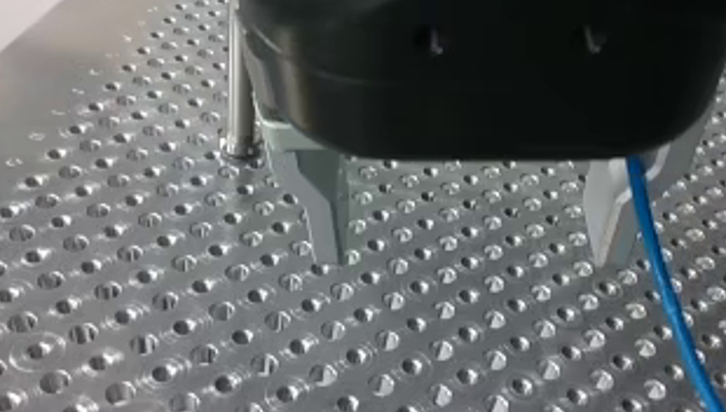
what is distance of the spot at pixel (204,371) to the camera I'd say 23.8 centimetres.
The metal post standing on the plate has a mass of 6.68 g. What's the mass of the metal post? The metal post has a mass of 6.68 g.
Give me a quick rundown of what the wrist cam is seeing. The view looks down at a silver metal plate covered in a regular grid of holes, with a slim metal post standing on it at the upper left. A black gripper body fills the top of the frame with two grey fingers spread apart and nothing held between them. A blue cable runs down the right side.
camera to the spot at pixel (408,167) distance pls I'd estimate 34.5 centimetres.
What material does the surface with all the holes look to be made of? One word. Metal
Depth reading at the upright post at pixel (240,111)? 32.0 centimetres, roughly.
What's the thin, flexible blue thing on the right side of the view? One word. Cable
